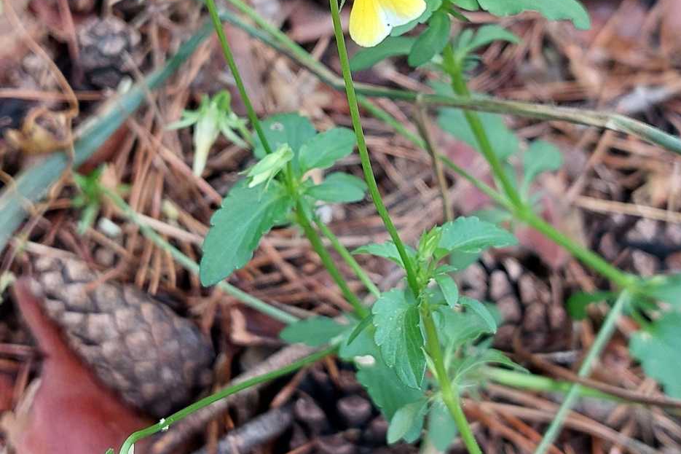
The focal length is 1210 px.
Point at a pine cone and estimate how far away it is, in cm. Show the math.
Position in the image: (123, 334)
Edge pixels: (31, 261), (195, 390)
Size in the image = √((195 − 31)² + (390 − 261)²) = 209 px
True size ≈ 3.8 cm
Distance from the camera = focal length × true size ÷ size in the image = 1210 × 3.8 ÷ 209 = 22.0 cm
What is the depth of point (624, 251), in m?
0.257
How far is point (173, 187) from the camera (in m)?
0.248
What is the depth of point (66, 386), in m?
0.221
